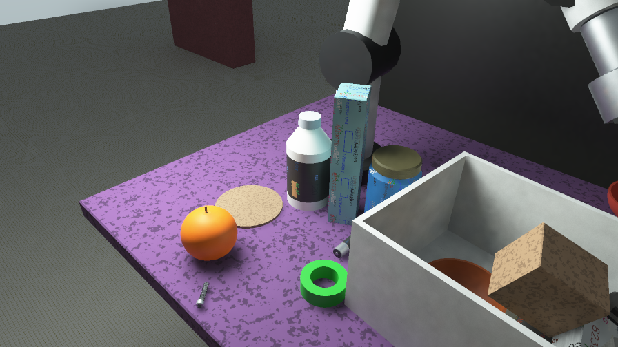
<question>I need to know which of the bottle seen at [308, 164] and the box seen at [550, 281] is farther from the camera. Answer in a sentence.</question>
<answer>Between the bottle seen at [308, 164] and the box seen at [550, 281], the more distant from the lens is the bottle.</answer>
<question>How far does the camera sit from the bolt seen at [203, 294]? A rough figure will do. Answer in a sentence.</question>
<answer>Measured from the camera, the bolt seen at [203, 294] is 471 millimeters away.</answer>
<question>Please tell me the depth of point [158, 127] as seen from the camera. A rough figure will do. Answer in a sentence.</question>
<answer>In camera coordinates, point [158, 127] has a depth of 2128 millimeters.</answer>
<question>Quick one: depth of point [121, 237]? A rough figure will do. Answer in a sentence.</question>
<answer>The picture puts point [121, 237] at a depth of 555 millimeters.</answer>
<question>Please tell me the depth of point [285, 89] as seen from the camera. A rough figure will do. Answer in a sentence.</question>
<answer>The estimated depth of point [285, 89] from the camera is 2573 millimeters.</answer>
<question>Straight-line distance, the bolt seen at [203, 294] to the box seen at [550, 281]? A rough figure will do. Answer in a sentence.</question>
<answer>The distance of the bolt seen at [203, 294] from the box seen at [550, 281] is about 338 millimeters.</answer>
